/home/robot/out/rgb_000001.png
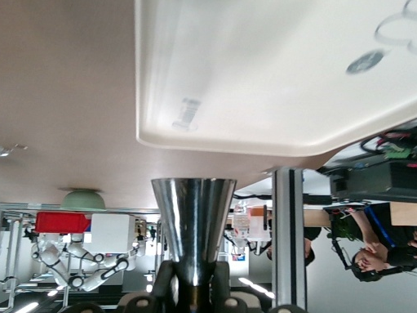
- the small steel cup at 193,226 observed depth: 0.13 metres
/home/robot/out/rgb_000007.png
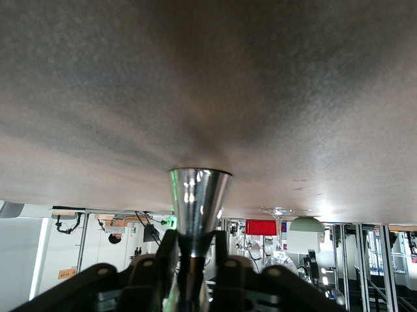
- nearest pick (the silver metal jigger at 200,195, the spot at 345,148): the spot at 345,148
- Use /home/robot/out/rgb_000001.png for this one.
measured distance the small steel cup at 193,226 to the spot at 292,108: 0.18 metres
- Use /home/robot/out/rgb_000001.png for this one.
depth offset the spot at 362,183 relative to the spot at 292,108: 0.20 metres
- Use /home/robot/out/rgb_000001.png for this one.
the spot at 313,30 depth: 0.17 metres
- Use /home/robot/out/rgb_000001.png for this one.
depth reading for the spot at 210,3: 0.15 metres
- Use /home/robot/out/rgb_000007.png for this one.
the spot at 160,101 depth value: 0.06 metres
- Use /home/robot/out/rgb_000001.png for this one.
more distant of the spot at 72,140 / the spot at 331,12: the spot at 72,140
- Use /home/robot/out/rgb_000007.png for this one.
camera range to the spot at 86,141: 0.10 metres
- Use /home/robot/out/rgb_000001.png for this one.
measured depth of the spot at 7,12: 0.17 metres
